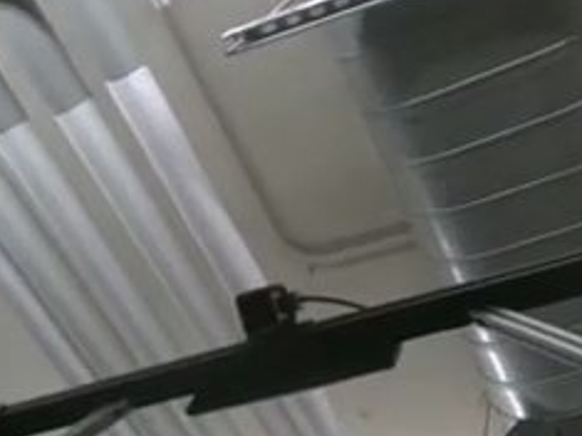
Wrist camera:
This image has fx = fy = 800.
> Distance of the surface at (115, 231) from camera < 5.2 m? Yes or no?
yes
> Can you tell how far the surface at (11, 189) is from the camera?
268.2 cm
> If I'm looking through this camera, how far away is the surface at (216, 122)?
297.7 cm
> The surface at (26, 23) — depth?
232.9 cm
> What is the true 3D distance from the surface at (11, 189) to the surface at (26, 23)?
56.6 cm
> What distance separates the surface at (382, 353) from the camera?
89.8 cm
